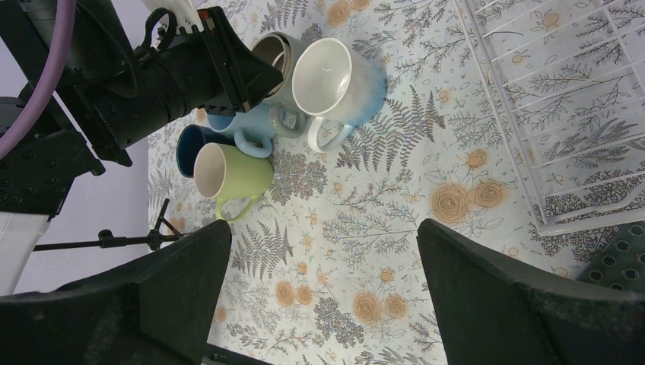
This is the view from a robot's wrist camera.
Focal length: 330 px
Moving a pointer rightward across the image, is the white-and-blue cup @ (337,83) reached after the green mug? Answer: Yes.
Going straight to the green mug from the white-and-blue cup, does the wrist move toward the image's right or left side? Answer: Left.
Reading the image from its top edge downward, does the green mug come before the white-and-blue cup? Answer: No.
